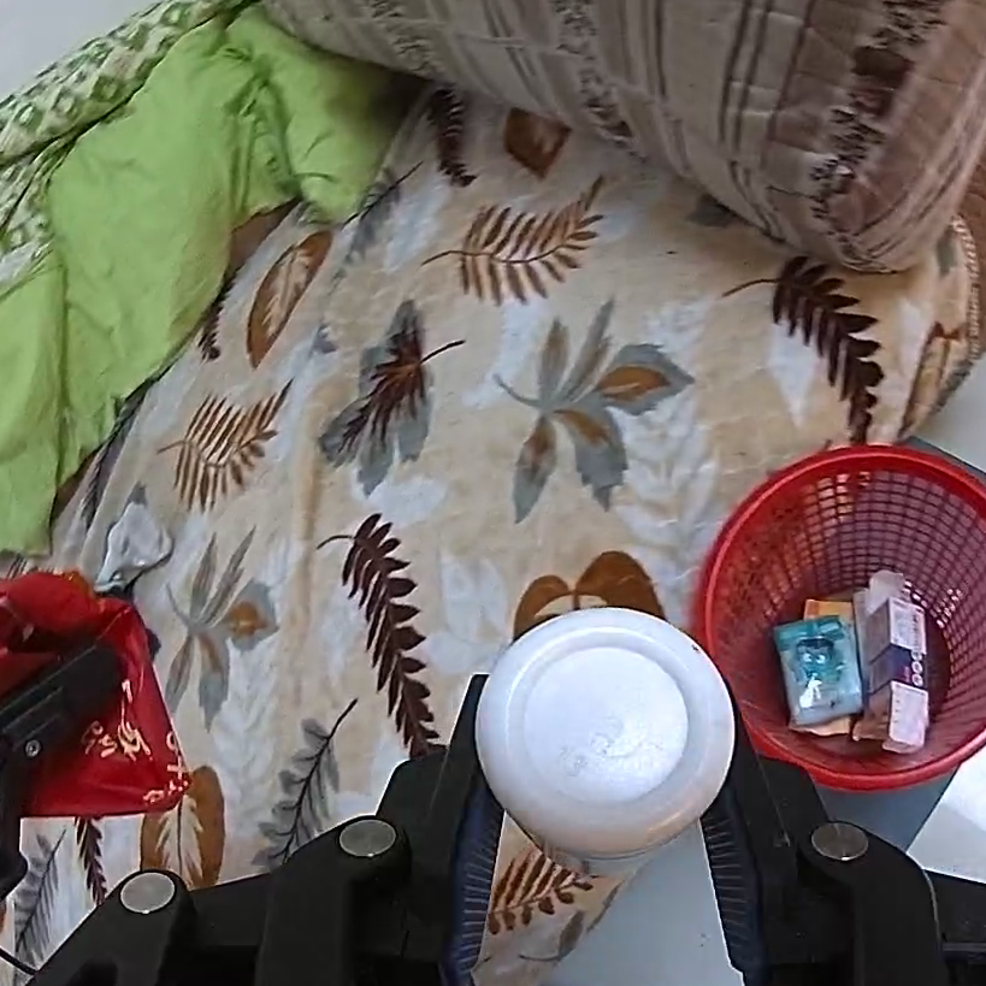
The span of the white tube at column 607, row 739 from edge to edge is 0.030 m.
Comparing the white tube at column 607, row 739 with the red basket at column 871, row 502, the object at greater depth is the red basket.
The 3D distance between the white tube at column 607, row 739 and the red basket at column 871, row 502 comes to 0.444 m.
